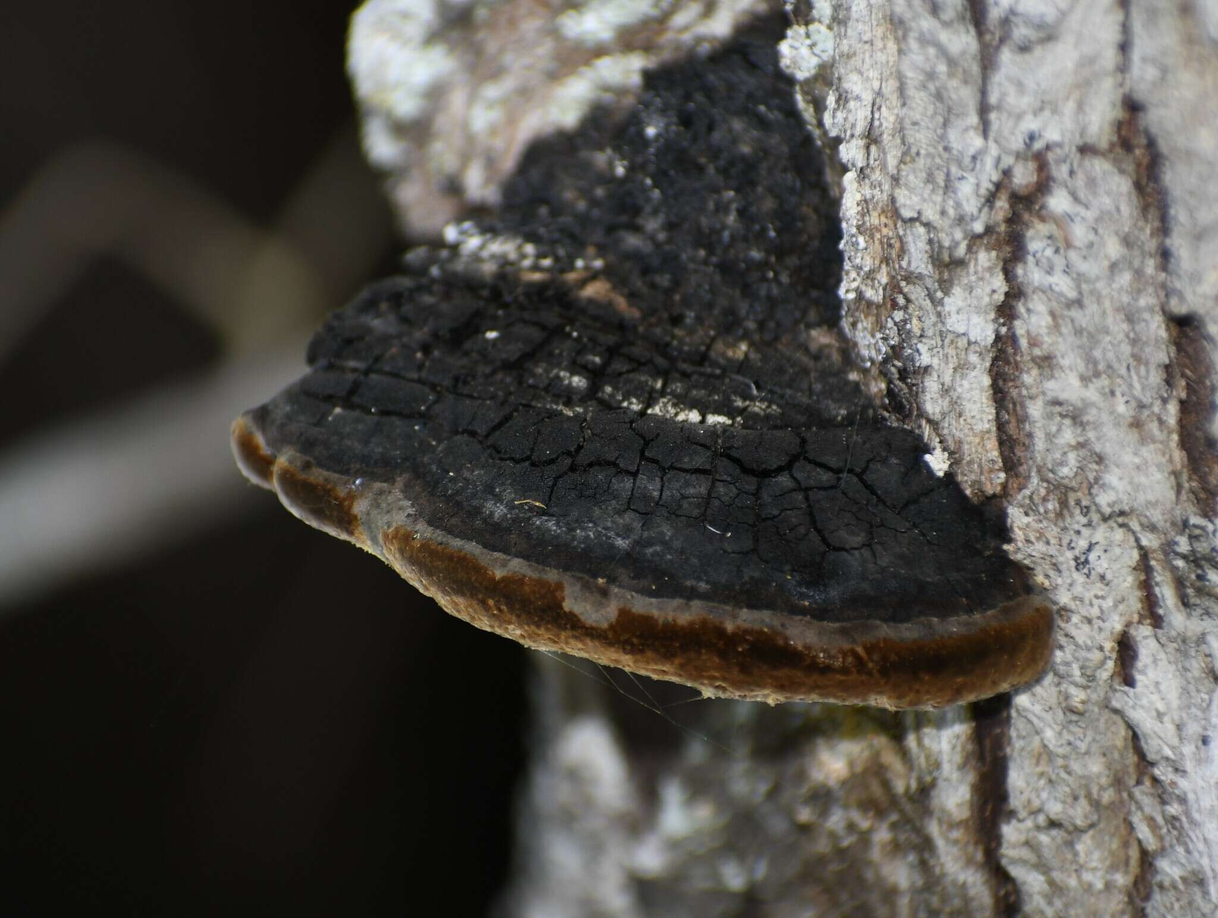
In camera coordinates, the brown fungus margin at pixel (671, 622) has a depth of 15.7cm.
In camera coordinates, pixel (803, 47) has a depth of 21.0cm.
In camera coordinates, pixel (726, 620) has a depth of 15.7cm.
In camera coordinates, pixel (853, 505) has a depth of 17.6cm.
